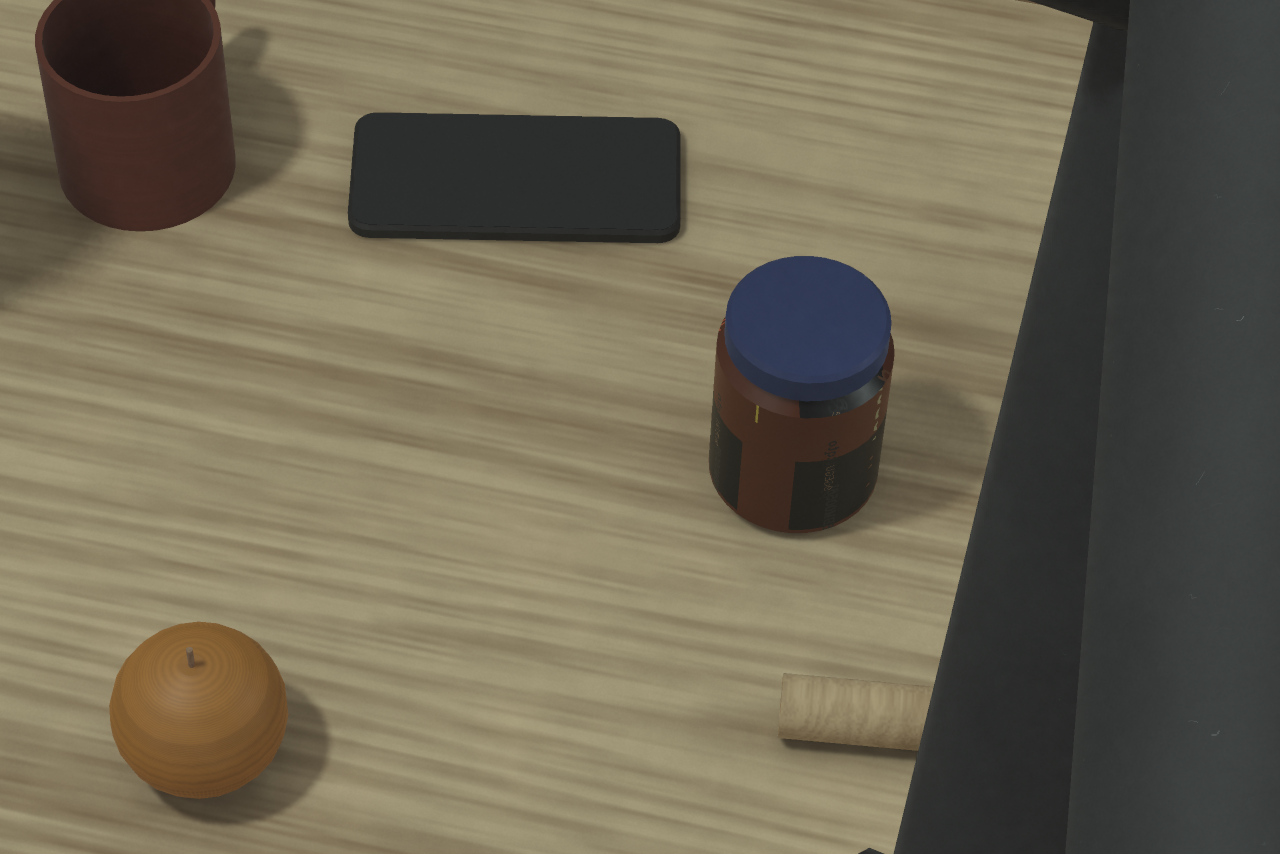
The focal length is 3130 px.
Q1. What depth does the camera see pixel (1159, 351) at?
A. 59.9 centimetres B. 213.0 centimetres C. 113.0 centimetres D. 401.5 centimetres
A1. A

Q2. Does the phone at pixel (515, 178) fall at a range of less than 300 centimetres from the camera?
A. No B. Yes
A2. B

Q3. For pixel (1102, 139) and pixel (753, 474), whose distance to the camera is larger?
A. pixel (753, 474) B. pixel (1102, 139)
A3. A

Q4. Give me the range from the camera to the jar at pixel (800, 394).
A. 66.7 centimetres B. 118.8 centimetres
A4. B

Q5. Checking: how far is the jar at pixel (800, 394) from pixel (753, 474)?
A. 5.6 centimetres B. 3.4 centimetres
A5. A

